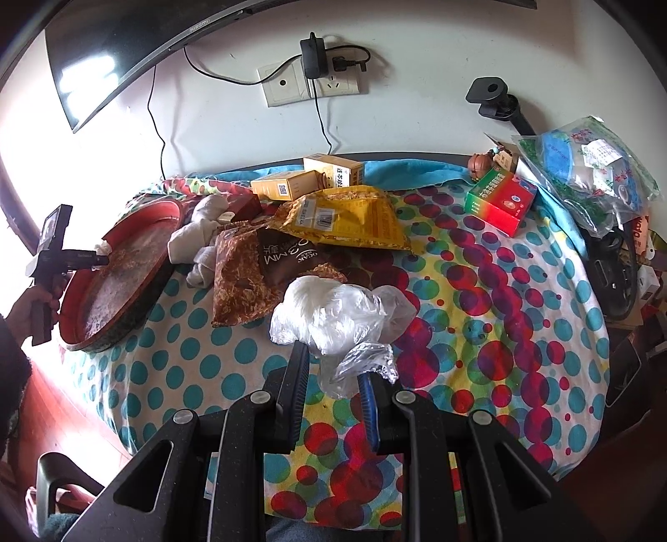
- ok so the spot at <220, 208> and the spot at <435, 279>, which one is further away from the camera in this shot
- Probably the spot at <220, 208>.
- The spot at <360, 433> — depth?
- Maybe 0.158 m.
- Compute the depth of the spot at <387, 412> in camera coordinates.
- Its depth is about 0.072 m.
